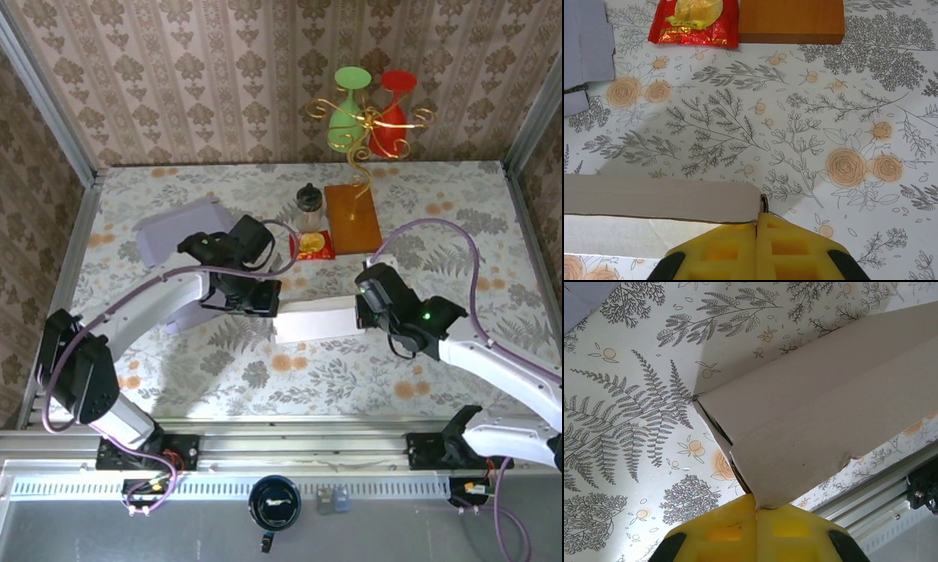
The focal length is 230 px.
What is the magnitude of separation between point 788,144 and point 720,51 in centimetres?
13.8

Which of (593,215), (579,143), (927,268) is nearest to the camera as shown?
(593,215)

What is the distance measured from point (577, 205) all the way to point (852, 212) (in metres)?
0.213

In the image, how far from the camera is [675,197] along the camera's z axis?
10.4 centimetres

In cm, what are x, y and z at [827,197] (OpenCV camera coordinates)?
(7.3, 5.7, 22.1)

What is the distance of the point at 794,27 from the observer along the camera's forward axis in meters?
0.256

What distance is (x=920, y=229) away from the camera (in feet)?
0.686

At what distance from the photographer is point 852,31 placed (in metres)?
0.271

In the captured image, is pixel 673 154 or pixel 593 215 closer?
pixel 593 215

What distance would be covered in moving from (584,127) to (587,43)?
0.340 ft

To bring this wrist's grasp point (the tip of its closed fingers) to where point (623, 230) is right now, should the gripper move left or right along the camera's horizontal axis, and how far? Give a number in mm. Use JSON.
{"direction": "left", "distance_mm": 56}

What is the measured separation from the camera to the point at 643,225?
0.094 m

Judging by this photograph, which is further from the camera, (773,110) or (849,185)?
(773,110)

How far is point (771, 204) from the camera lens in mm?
222

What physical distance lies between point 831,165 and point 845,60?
125 mm

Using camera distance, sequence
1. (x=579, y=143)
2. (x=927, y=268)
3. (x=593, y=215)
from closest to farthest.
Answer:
(x=593, y=215) → (x=927, y=268) → (x=579, y=143)

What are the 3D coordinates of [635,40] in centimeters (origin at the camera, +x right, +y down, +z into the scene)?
(-14.7, -12.5, 28.4)

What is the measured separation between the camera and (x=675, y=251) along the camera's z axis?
0.214 feet

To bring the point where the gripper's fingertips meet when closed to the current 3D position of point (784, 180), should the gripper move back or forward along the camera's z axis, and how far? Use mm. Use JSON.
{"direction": "forward", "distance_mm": 135}

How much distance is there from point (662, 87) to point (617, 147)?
3.25 inches

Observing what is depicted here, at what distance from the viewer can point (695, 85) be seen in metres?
0.262

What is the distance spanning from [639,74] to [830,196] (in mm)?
254

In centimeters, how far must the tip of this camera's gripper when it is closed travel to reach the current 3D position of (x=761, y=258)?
3.3

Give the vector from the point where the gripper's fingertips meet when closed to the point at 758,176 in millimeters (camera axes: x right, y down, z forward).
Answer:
(4, 1, 137)

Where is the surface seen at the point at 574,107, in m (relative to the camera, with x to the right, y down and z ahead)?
(-0.204, -0.037, 0.259)

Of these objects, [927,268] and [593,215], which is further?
[927,268]

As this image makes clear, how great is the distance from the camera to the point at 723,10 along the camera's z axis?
26.7 centimetres
